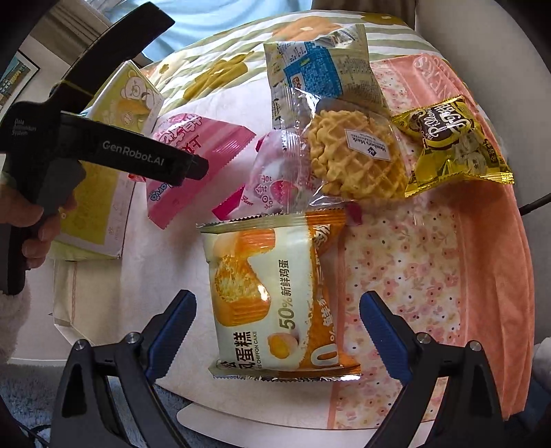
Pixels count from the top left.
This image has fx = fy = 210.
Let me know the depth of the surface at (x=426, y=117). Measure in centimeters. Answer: 11 centimeters
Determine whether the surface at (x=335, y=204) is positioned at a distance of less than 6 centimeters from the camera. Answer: no
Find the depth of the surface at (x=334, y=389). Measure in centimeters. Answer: 13 centimeters
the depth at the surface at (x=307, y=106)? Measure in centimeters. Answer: 16 centimeters
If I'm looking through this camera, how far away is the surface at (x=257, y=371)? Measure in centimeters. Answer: 10 centimeters
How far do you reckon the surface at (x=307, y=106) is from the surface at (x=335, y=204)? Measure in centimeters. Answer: 10 centimeters
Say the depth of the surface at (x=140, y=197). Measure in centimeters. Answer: 24 centimeters
